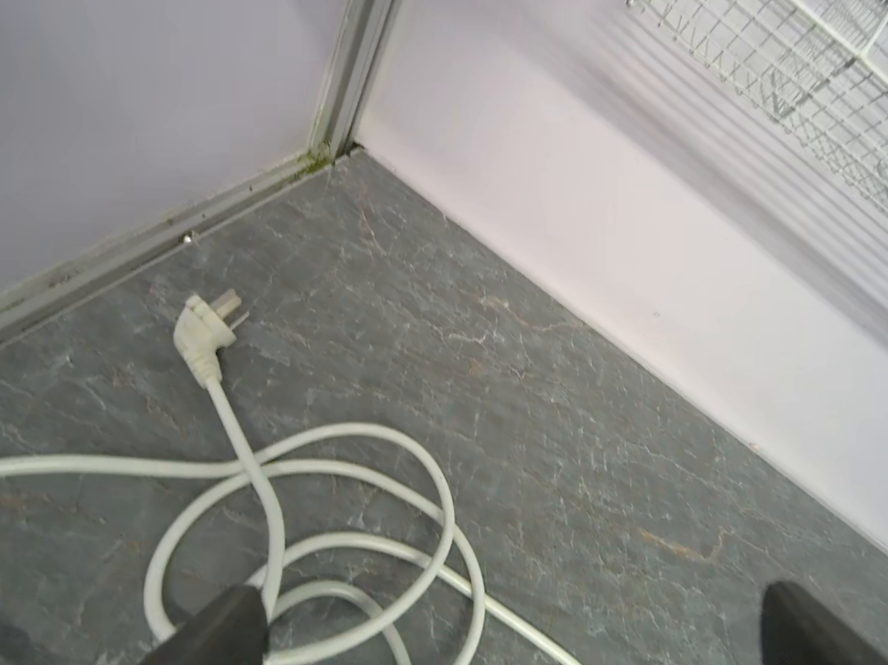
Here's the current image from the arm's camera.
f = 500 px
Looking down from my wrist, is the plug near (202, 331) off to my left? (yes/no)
Yes.
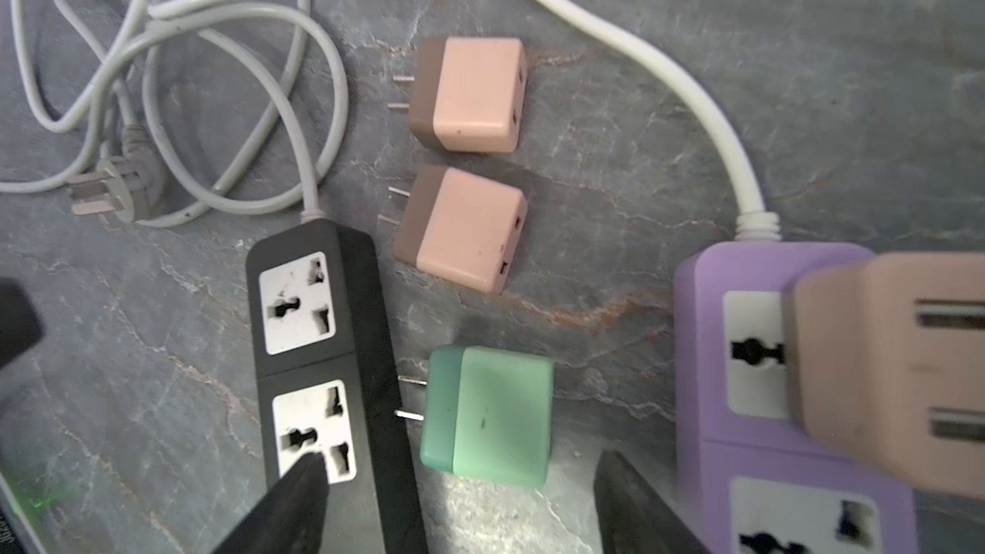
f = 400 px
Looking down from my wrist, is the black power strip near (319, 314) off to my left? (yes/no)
Yes.
